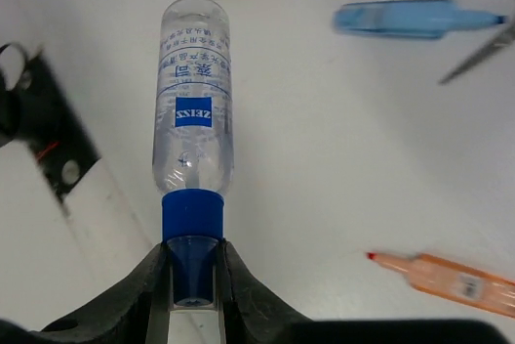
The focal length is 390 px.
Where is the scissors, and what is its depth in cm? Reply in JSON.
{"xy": [504, 39], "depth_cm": 25.9}
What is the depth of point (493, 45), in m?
0.26
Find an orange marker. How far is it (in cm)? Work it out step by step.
Pixel: (433, 275)
Endpoints: (440, 295), (450, 261)
Size in pixels = √((450 - 440)² + (295 - 261)²) = 35 px
Real size ≈ 2.5 cm
Distance = focal length · real size / size in pixels = 390 · 2.5 / 35 = 27.9 cm
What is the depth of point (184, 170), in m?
0.14
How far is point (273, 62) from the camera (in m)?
0.35
